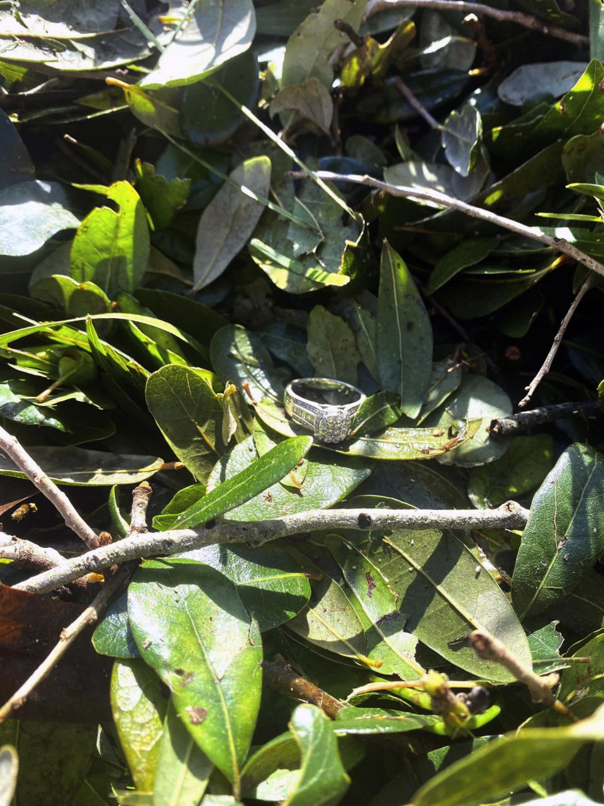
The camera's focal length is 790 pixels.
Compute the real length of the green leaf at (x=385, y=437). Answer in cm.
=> It comes to about 6.0 centimetres.
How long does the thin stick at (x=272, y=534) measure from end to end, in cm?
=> Looks like 13.2 centimetres.
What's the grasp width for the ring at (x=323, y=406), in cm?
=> About 2.1 centimetres, judging by the image.
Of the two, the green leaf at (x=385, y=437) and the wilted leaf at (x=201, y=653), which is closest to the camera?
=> That would be the wilted leaf.
